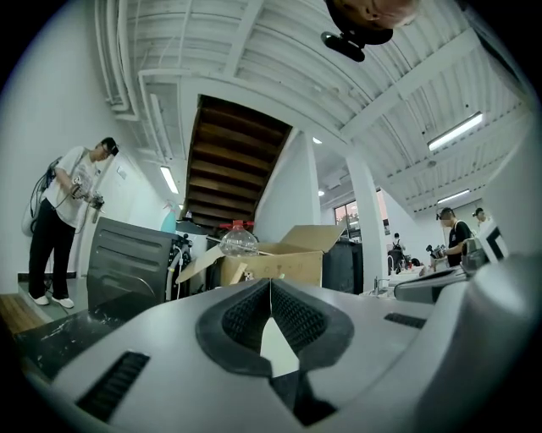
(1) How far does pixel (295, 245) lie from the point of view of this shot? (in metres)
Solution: 0.98
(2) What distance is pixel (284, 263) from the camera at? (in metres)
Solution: 0.61
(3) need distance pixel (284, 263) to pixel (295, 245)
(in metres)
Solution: 0.39
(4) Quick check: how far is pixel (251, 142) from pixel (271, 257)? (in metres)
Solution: 1.64
